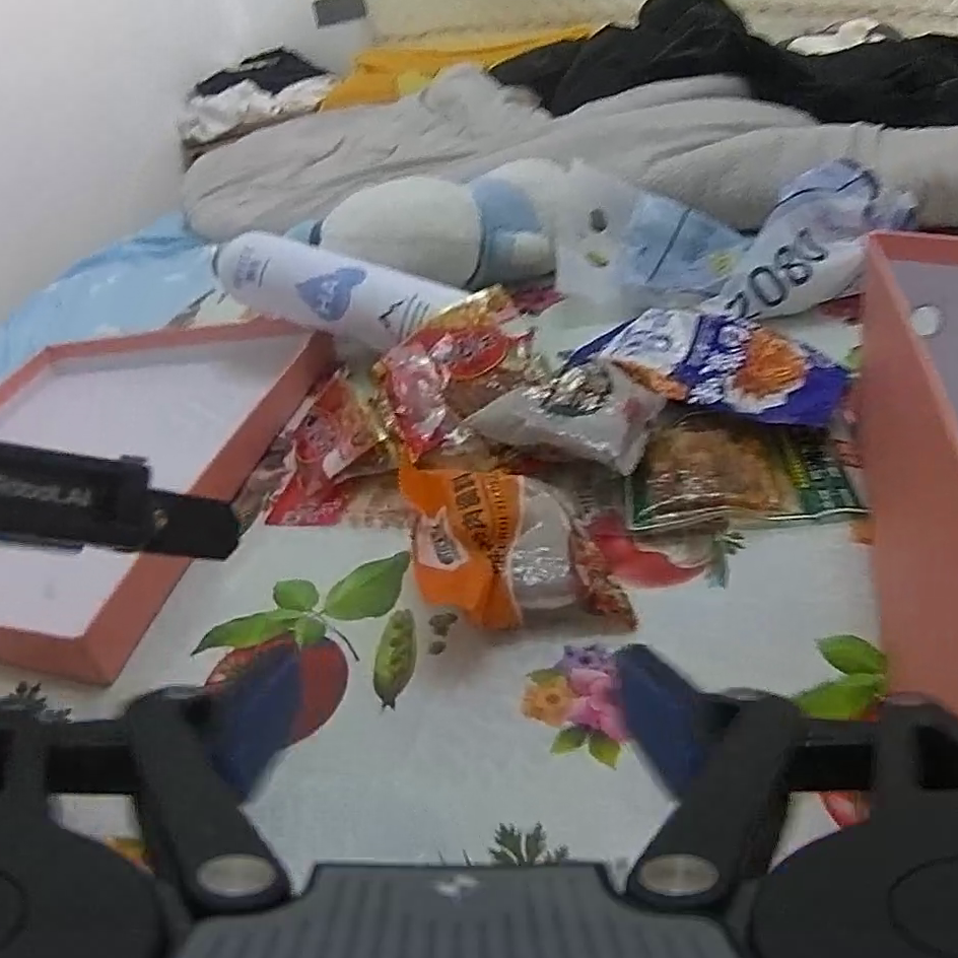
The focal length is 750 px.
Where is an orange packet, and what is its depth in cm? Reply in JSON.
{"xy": [500, 549], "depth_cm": 31.4}
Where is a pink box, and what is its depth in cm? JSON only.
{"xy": [196, 402], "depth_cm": 55.2}
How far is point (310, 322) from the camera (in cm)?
52.5
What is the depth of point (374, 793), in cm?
26.2
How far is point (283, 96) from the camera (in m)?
1.822
